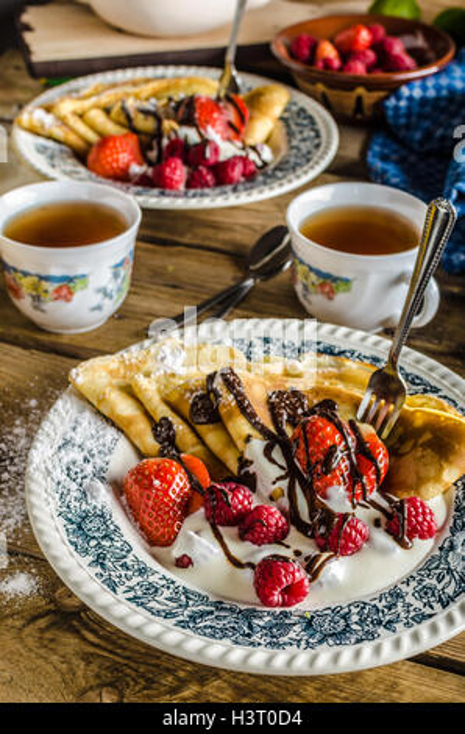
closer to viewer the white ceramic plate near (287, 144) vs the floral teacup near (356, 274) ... the floral teacup
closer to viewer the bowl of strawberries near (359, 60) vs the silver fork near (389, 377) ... the silver fork
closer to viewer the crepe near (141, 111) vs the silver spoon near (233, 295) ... the silver spoon
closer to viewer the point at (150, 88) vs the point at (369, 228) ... the point at (369, 228)
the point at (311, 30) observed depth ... 1078 mm
